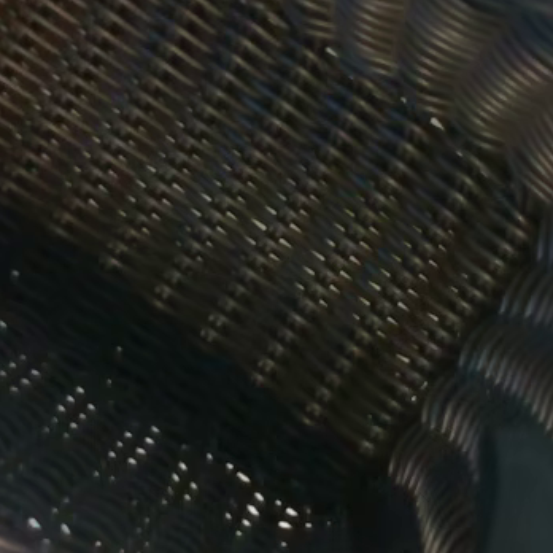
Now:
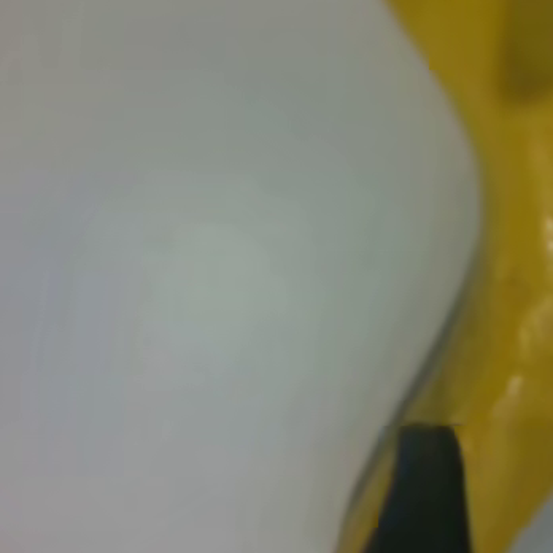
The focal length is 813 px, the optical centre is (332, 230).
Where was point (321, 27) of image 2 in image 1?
out of view
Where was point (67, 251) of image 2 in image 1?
out of view
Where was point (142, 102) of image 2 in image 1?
out of view
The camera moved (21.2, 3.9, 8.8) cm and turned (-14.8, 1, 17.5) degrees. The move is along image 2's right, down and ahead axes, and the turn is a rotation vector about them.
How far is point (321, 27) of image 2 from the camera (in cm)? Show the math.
In image 1: out of view, so can't triangulate
Estimated depth: about 19.2 cm
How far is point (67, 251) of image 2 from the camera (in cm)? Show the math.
In image 1: out of view, so can't triangulate
Estimated depth: about 20.9 cm
